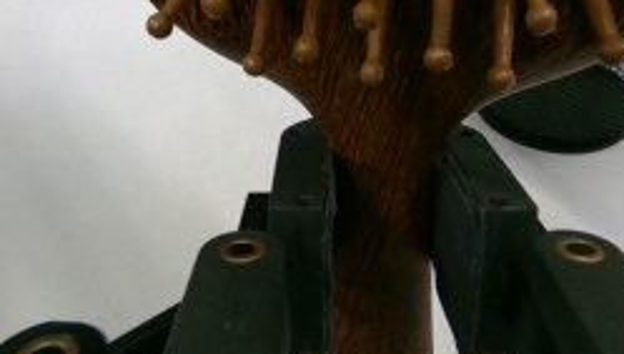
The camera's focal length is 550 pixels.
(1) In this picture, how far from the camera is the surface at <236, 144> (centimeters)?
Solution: Somewhere near 28.3 cm.
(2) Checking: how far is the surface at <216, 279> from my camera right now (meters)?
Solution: Its depth is about 0.064 m.
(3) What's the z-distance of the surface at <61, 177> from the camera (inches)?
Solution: I'd estimate 10.8 in.
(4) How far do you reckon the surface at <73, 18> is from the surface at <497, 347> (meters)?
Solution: Around 0.392 m, point to point.
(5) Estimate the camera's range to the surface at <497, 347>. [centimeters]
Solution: It's 7.8 cm away.
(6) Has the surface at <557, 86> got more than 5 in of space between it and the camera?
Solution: yes
